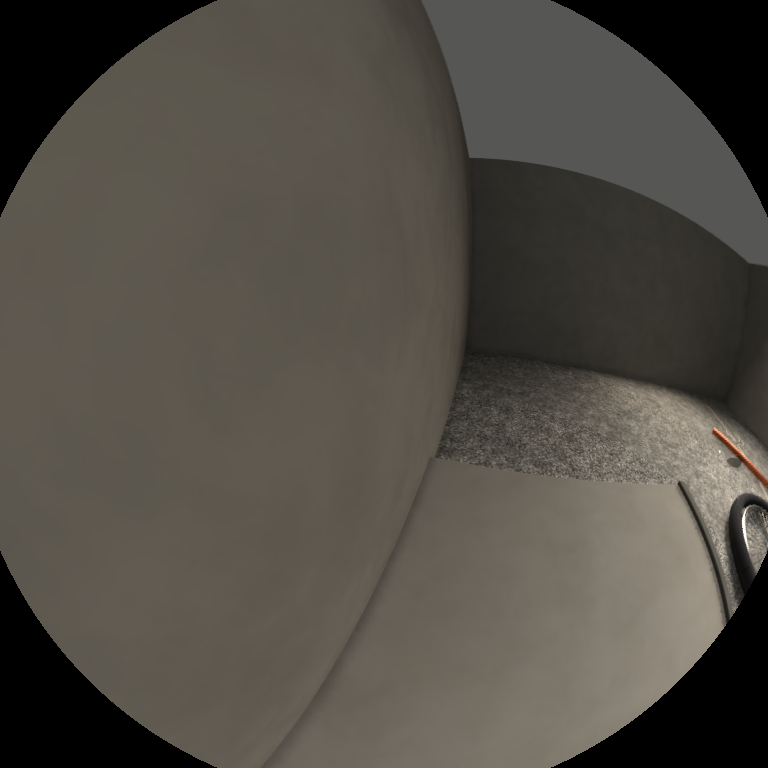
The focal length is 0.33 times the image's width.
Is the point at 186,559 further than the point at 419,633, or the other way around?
the point at 419,633

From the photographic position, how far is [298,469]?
7.59 inches

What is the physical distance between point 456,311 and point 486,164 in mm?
2344

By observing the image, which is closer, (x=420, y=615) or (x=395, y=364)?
(x=395, y=364)

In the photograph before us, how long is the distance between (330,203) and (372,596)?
0.800 m

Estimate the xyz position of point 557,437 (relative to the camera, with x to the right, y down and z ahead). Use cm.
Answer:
(112.0, 34.5, 133.8)

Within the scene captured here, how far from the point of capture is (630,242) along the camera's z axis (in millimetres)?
1579

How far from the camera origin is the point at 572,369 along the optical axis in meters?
2.402

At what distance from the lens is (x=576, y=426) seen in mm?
1420

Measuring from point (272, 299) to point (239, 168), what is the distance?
0.284ft

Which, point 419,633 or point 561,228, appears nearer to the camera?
point 419,633

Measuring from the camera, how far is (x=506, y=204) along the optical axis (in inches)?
81.62

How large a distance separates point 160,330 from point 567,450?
1.715 m

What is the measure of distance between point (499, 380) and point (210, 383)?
2329mm

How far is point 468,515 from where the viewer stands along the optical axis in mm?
756

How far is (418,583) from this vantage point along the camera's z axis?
0.545 meters

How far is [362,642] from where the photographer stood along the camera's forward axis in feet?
1.259

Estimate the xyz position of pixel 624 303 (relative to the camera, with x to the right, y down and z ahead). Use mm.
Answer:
(2862, -958, 1916)

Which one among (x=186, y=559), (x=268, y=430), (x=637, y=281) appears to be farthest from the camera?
(x=637, y=281)

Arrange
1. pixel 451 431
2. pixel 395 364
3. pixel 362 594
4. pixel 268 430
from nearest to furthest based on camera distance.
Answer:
pixel 268 430
pixel 395 364
pixel 362 594
pixel 451 431

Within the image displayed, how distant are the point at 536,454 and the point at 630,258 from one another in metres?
2.783

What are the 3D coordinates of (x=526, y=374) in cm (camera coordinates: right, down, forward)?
(143.5, -9.6, 226.3)

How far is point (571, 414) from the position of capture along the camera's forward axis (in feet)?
5.127
